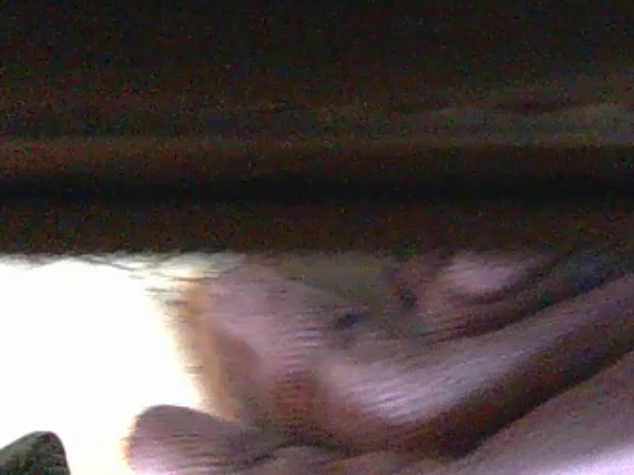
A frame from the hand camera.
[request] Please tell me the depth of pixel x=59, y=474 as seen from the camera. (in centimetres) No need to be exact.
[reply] 10 centimetres
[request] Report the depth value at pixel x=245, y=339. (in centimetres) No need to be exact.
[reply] 16 centimetres
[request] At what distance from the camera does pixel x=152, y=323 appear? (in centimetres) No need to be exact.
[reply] 18 centimetres
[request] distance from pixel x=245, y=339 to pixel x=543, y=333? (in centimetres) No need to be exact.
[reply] 6 centimetres
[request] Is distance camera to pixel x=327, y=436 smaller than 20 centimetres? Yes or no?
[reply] Yes
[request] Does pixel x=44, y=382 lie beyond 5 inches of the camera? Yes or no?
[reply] Yes
